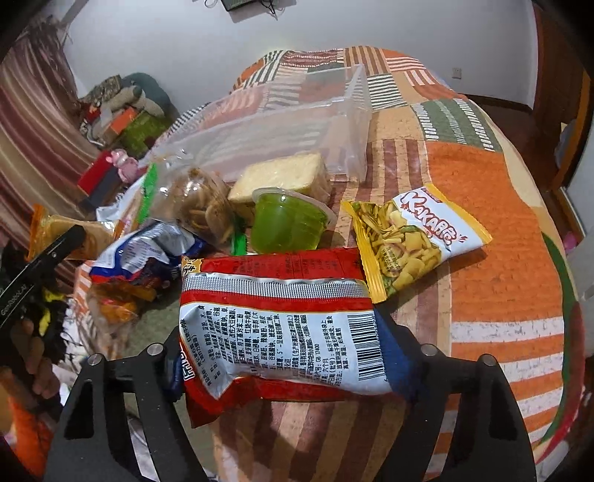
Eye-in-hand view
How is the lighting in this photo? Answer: The room is lit well enough to see things clearly, though some corners are dark.
If you stretched a string from the spot at (343, 416) straight to the spot at (437, 251), how long would it be? Reply in plain English. Answer: Taking depth into account, the spot at (343, 416) and the spot at (437, 251) are 9.5 centimeters apart.
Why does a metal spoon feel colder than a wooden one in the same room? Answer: Metal conducts heat away from your hand faster than wood does.
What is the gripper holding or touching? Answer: A red and white snack packet
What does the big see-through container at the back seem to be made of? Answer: It seems to be made of clear plastic.
